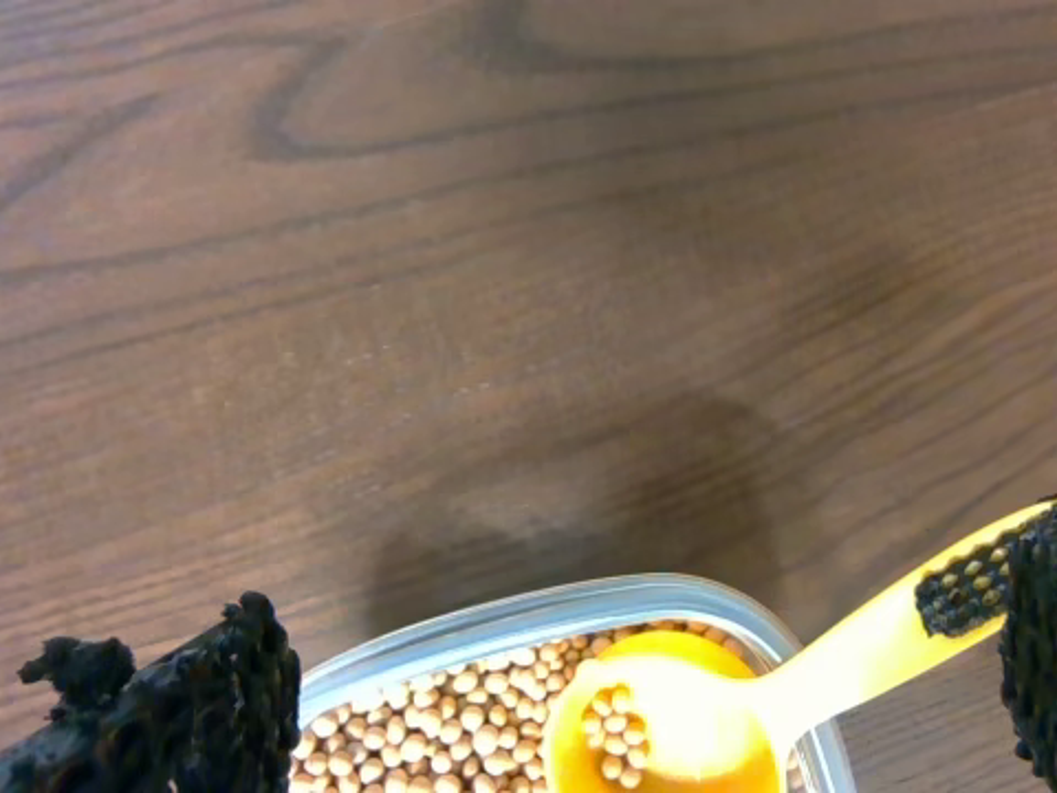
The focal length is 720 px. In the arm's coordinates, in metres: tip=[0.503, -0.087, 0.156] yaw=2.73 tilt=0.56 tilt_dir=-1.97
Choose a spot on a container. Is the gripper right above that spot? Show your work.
Container: at (589, 606)
Spot straight below the gripper: (625, 575)
Offset right in the image ~ -0.009 m
Offset up in the image ~ -0.008 m
Image right, in the arm's axes = (cos(yaw), sin(yaw)) = (cos(2.73), sin(2.73)) = (-0.916, 0.400)
Image up, in the arm's axes = (-sin(yaw), cos(yaw)) = (-0.400, -0.916)
Move = offset right * image right + offset up * image up = -0.009 * (-0.916, 0.400) + (-0.008) * (-0.400, -0.916) = (0.011, 0.004) m
Target = tip + move = (0.503, -0.087) + (0.011, 0.004) = (0.514, -0.083) m
Distance to move = sqrt(0.011**2 + 0.004**2) = 0.012 m
Lined up (within 0.02 m)? 0.012 < 0.02, so yes
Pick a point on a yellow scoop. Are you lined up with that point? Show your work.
Yellow scoop: at (725, 717)
Spot straight below the gripper: (625, 575)
Offset right in the image ~ 0.025 m
Offset up in the image ~ -0.035 m
Image right, in the arm's axes = (cos(yaw), sin(yaw)) = (cos(2.73), sin(2.73)) = (-0.916, 0.400)
Image up, in the arm's axes = (-sin(yaw), cos(yaw)) = (-0.400, -0.916)
Move = offset right * image right + offset up * image up = 0.025 * (-0.916, 0.400) + (-0.035) * (-0.400, -0.916) = (-0.009, 0.042) m
Target = tip + move = (0.503, -0.087) + (-0.009, 0.042) = (0.494, -0.045) m
Distance to move = sqrt((-0.009)**2 + 0.042**2) = 0.043 m
Lined up (within 0.02 m)? 0.043 >= 0.02, so no
